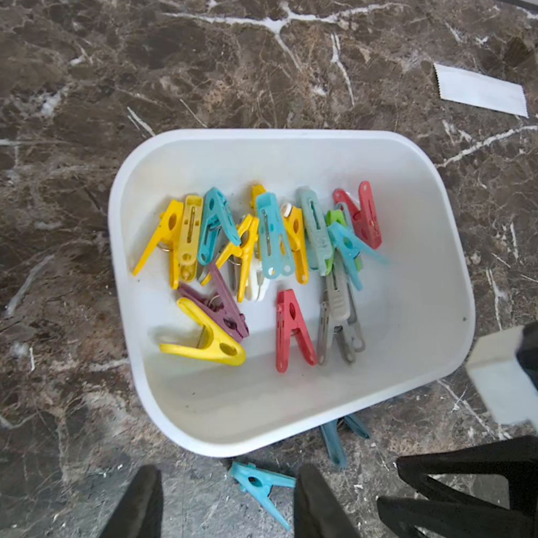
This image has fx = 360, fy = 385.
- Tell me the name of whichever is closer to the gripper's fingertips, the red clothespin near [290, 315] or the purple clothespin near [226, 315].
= purple clothespin
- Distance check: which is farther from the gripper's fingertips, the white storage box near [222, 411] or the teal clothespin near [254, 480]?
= teal clothespin
